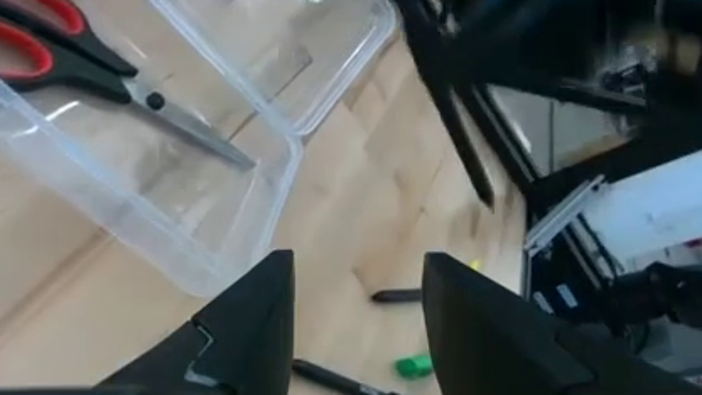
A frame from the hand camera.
Question: Next: the point at (264,289) or the point at (508,201), which is closer to the camera?
Answer: The point at (264,289) is the nearer one.

Question: How far from the camera would you say the point at (358,284) is? A rough figure will do.
Answer: Roughly 35 cm from the viewpoint.

Question: As seen in the photo, which lies farther from the camera: the point at (422,152) or the point at (31,127)?
Answer: Farther: the point at (422,152)

Question: i need the depth for the point at (16,27)
A rough figure will do.
Answer: The point at (16,27) sits about 23 cm away.

Question: How far do you reckon the point at (358,284) is from the point at (16,27)? A rough figure will do.
Answer: roughly 23 cm

Question: I'd like the distance from the camera to the point at (58,161). A rough figure will do.
Answer: The point at (58,161) sits about 23 cm away.

Question: In three-dimensional space, how far apart are the point at (422,152) and the point at (58,161)? A rough figure will do.
Answer: Roughly 30 cm in a straight line.

